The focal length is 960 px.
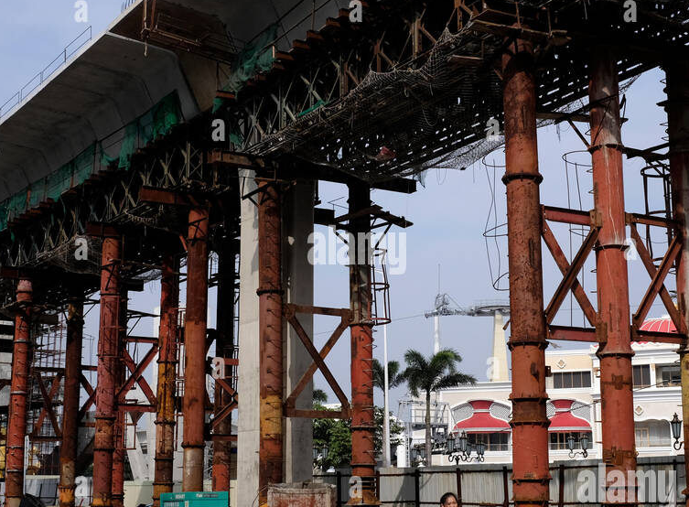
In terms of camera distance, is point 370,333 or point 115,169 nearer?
point 370,333

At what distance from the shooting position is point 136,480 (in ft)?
202

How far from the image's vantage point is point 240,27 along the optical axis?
3064 centimetres

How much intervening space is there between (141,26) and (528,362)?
18.2 meters

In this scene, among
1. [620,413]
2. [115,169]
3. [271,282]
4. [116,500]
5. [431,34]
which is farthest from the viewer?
[116,500]

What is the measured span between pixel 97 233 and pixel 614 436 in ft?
81.6

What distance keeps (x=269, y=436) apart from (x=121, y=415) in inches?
700

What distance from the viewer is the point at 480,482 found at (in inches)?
1202

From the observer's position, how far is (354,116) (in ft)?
81.7

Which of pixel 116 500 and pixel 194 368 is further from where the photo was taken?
pixel 116 500

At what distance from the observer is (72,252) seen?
133ft

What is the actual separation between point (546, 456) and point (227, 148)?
1665 cm

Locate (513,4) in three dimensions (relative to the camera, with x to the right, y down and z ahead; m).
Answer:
(3.49, -5.13, 20.03)

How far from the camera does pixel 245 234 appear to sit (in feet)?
96.7

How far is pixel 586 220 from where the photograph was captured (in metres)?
21.3

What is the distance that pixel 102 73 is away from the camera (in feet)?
117

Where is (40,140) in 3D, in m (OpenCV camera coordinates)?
(-13.24, -4.91, 42.41)

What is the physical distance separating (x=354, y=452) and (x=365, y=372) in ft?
8.04

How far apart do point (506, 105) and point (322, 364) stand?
37.4 feet

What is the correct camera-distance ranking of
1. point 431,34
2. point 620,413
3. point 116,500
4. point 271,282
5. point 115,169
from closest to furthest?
point 620,413 → point 431,34 → point 271,282 → point 115,169 → point 116,500

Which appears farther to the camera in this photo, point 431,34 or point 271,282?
point 271,282

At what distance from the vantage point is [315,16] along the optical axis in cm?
2734

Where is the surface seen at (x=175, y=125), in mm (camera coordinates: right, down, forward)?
(-5778, -4348, 33190)
